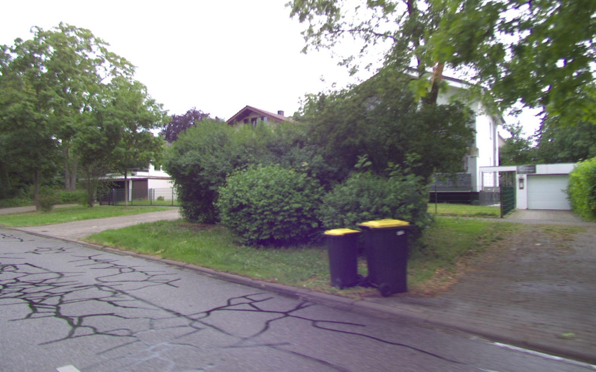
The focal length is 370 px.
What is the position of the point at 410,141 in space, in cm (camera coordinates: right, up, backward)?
(273, 106, -932)

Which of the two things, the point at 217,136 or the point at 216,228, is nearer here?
the point at 216,228

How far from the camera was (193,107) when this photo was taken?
233 ft

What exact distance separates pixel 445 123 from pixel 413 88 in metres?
6.31

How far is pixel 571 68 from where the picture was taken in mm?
5305

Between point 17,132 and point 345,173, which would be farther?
point 17,132

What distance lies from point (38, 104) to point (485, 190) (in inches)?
1200

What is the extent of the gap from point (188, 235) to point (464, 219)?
994 centimetres

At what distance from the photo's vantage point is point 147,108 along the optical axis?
2481cm

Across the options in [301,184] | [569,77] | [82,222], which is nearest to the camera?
[569,77]

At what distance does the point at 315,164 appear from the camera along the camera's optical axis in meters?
9.18

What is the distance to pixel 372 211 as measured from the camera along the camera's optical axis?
299 inches

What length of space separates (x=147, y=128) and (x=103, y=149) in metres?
4.10

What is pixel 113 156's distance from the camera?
26.0 meters

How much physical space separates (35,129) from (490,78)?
87.3 feet

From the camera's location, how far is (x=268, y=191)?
29.0 ft

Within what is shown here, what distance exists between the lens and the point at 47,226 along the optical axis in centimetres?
1729

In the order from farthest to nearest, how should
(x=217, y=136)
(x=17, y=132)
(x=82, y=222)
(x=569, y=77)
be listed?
1. (x=17, y=132)
2. (x=82, y=222)
3. (x=217, y=136)
4. (x=569, y=77)

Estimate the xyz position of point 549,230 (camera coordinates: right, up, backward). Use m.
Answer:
(7.56, -1.30, -11.77)

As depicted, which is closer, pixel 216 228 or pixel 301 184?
pixel 301 184

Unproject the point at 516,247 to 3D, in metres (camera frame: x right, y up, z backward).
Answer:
(5.18, -1.44, -9.24)

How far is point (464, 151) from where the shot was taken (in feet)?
32.5

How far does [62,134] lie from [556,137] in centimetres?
4932
